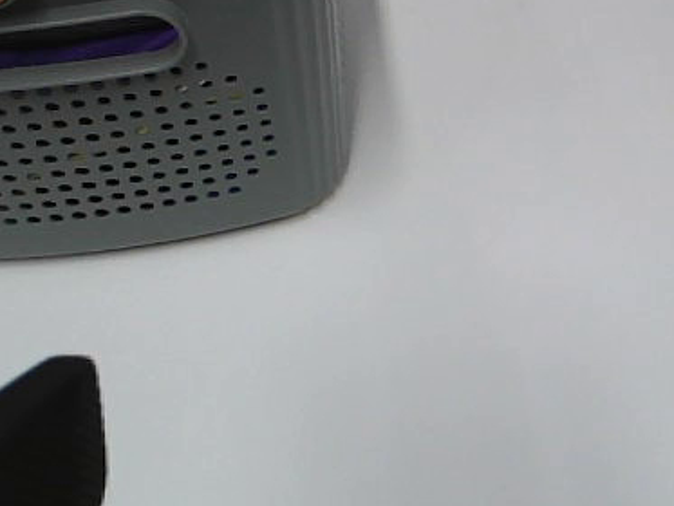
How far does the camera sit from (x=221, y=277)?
431mm

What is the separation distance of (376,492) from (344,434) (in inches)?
1.09

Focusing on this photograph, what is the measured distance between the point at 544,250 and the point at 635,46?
158mm

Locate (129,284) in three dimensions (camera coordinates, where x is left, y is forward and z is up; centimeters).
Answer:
(9.7, 43.4, -1.4)

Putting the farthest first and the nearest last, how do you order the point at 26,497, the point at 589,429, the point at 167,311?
the point at 167,311 → the point at 589,429 → the point at 26,497

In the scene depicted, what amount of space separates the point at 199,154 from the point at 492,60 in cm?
19.6

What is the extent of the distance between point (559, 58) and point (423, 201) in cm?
12.9

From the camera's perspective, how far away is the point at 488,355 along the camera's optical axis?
0.393 meters

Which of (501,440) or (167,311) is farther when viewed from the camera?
(167,311)

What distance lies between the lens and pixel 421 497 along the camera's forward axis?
0.362 meters

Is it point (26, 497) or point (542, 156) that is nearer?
point (26, 497)

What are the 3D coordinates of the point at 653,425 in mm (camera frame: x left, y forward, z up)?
(-131, 367, -71)

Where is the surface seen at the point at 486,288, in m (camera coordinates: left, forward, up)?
(-0.070, 0.412, -0.017)

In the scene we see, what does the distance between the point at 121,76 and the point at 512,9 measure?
272 mm

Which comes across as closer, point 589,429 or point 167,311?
point 589,429

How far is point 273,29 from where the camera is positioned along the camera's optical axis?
1.099 ft

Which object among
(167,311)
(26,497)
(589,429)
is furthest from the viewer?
(167,311)

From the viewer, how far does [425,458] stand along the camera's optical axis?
371 millimetres

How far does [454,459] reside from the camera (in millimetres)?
369

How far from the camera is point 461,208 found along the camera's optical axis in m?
0.441

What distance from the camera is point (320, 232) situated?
1.442 ft

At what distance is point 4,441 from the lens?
0.099 m

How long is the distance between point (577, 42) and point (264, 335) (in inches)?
9.90
